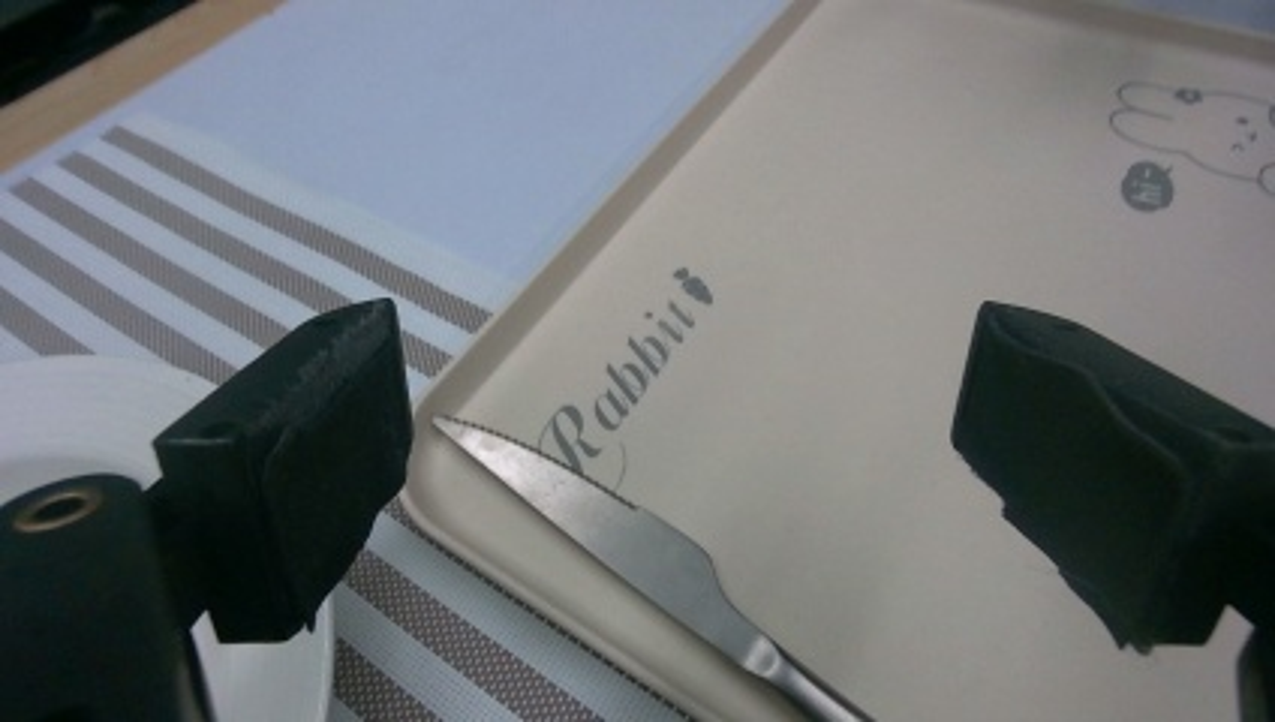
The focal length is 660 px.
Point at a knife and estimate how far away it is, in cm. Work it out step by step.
Position in the image: (629, 539)
Opposite edges: (638, 587), (679, 532)
Size in pixels = sqrt((679 - 638)^2 + (587 - 532)^2) = 69 px
Real size: about 2.0 cm
Depth = focal length * real size / size in pixels = 660 * 2.0 / 69 = 19.1 cm
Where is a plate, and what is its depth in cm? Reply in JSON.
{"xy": [85, 404], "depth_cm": 19.2}
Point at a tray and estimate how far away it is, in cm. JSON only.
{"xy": [927, 172], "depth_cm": 27.7}
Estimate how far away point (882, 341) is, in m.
0.230
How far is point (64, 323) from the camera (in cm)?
25.2
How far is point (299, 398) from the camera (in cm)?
7.0
